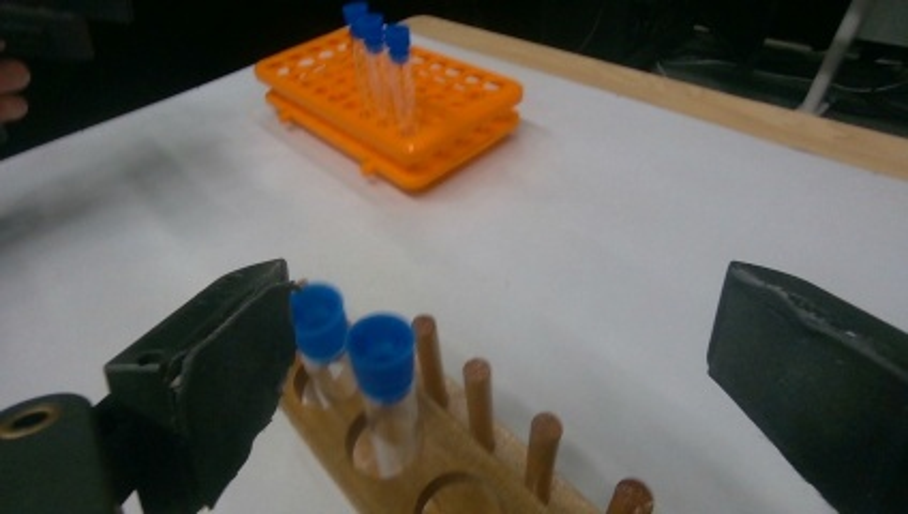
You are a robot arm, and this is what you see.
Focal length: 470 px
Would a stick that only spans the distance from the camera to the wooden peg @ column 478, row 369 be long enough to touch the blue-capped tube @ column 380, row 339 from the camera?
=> yes
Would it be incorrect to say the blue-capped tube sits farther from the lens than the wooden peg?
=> yes
